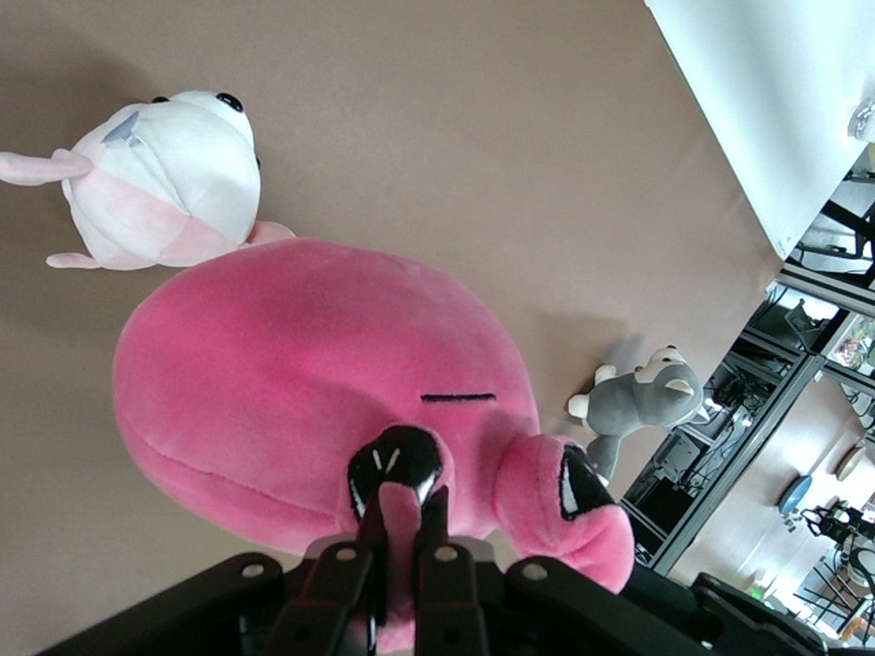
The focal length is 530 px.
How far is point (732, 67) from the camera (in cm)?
75.3
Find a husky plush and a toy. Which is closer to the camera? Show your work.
Husky plush: pixel (661, 395), depth ≈ 82.2 cm
Toy: pixel (162, 183), depth ≈ 28.4 cm
Depths: 28.4 < 82.2
Answer: toy
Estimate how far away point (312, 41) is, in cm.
44.3
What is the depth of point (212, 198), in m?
0.303
